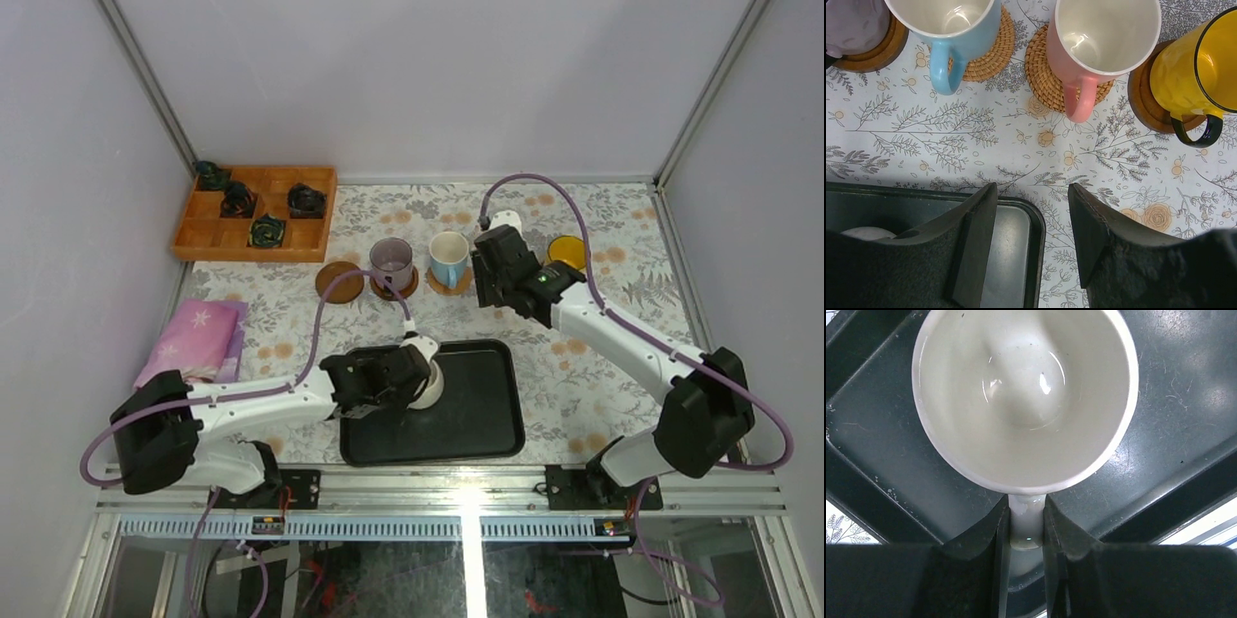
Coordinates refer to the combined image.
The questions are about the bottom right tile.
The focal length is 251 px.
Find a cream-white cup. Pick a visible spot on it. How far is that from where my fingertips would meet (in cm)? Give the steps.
Where the fingertips would meet: pixel (1026, 498), depth ≈ 14.9 cm
Cream-white cup: pixel (1025, 400), depth ≈ 15.8 cm
Ahead = object depth - fingertip depth = 15.8 - 14.9 = 0.9 cm
Right of the fingertips ≈ -0.1 cm
Down from the fingertips ≈ -6.1 cm
Total distance = √(ahead² + right² + down²) = √(0.9² + (-0.1)² + (-6.1)²) = 6.2 cm
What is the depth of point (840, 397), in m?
0.166
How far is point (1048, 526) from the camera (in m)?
0.096
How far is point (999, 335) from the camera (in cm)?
13.2
